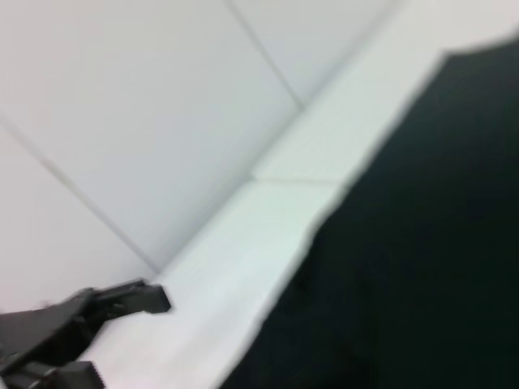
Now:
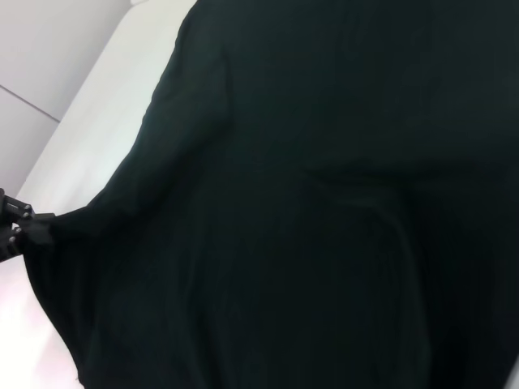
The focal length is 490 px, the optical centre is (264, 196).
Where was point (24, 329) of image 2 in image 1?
out of view
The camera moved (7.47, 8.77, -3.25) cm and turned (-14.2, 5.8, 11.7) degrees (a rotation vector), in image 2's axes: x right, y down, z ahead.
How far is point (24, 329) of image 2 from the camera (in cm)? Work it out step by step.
Same point in image 1: out of view, so can't triangulate
Estimated depth ≈ 50.0 cm
